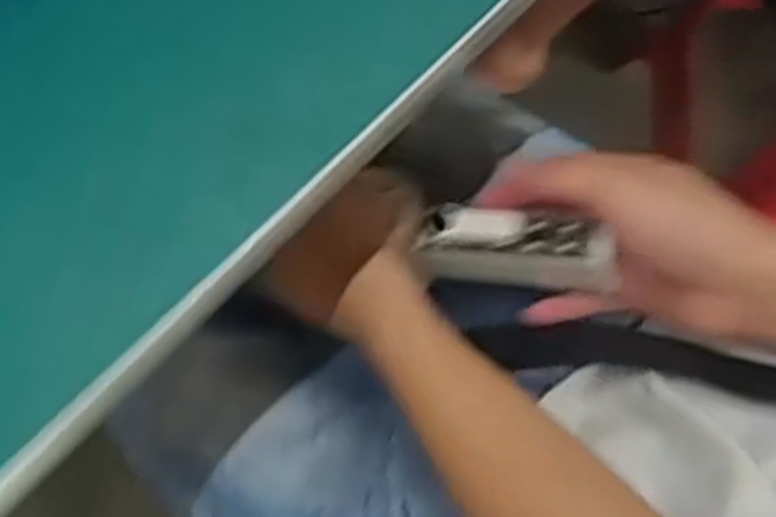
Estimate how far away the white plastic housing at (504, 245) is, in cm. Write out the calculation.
Edges: (416, 243), (615, 258)
True size ≈ 10.0 cm
Apparent size = √((615 - 416)² + (258 - 243)²) = 200 px
Focal length ≈ 970 px
Depth = focal length · true size / apparent size = 970 · 10.0 / 200 = 48.5 cm
